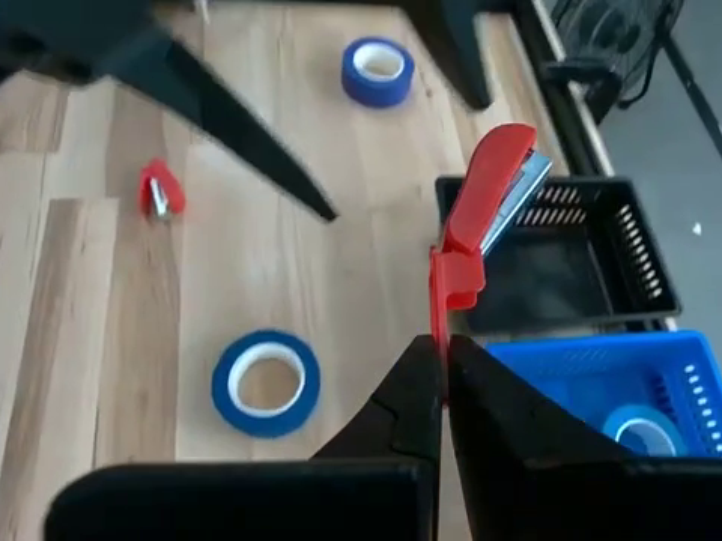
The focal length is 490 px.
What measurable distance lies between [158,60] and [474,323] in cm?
27.5

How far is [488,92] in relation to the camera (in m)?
0.123

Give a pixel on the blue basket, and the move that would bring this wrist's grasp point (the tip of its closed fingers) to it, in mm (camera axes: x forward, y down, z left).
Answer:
[618,391], offset (217, 66, -161)

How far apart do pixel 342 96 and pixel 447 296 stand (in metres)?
0.357

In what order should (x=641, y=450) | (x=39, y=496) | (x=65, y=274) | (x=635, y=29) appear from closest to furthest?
(x=39, y=496) < (x=641, y=450) < (x=65, y=274) < (x=635, y=29)

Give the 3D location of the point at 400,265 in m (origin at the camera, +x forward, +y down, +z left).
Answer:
(0.358, -0.004, -0.030)

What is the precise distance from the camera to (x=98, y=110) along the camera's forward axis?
393 mm

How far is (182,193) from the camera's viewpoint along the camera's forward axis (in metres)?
0.365

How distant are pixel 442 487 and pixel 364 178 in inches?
9.19

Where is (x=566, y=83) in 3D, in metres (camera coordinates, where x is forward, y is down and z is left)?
(0.440, -0.175, -0.192)

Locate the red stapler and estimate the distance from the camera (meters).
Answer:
(486, 203), 0.112 meters

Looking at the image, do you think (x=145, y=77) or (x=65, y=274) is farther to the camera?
(x=65, y=274)

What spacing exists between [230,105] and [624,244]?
328 mm

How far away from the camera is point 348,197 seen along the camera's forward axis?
380 millimetres

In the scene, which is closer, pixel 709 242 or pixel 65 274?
pixel 65 274

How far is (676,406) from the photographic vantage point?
11.99 inches

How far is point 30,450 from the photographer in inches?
11.15

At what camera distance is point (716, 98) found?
1.810 m

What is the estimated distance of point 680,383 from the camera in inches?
11.91

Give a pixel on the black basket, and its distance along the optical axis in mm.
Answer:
[573,256], 374 mm
